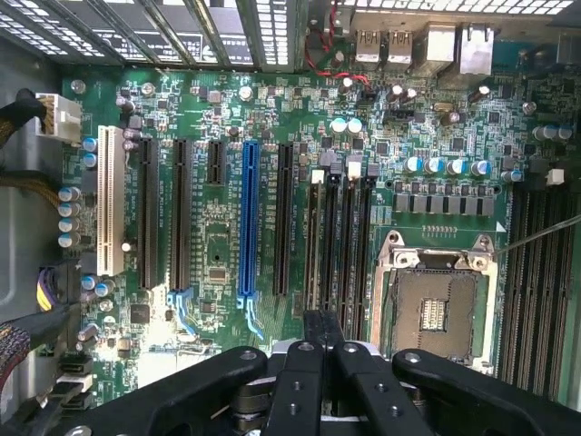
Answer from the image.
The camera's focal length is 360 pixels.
Say which is nearer to the lens: pixel (171, 353) or pixel (128, 52). Answer in a sentence.
Answer:
When pixel (171, 353) and pixel (128, 52) are compared by distance to the camera, the closer is pixel (128, 52).
What's the depth of pixel (279, 154) in this frame? Roughly is fine. Answer in a sentence.
Answer:
Pixel (279, 154) is at a depth of 207 millimeters.
Measure how far pixel (393, 282) and pixel (128, 52) are from each other. Roughly is fine. Answer in a sentence.
Answer:
In the real scene, pixel (393, 282) and pixel (128, 52) are separated by 200 millimeters, point to point.
At what distance from the camera does pixel (290, 257) appear? Roughly is fine. Answer in a sentence.
Answer:
The estimated depth of pixel (290, 257) from the camera is 217 millimeters.
What's the camera's distance to pixel (247, 134)? Roughly is fine. Answer in a sentence.
Answer:
From the lens, pixel (247, 134) is about 212 millimeters away.
What distance separates pixel (393, 282) from the camera? Roughly is fine. Answer in a sentence.
Answer:
Pixel (393, 282) sits 218 millimeters from the camera.
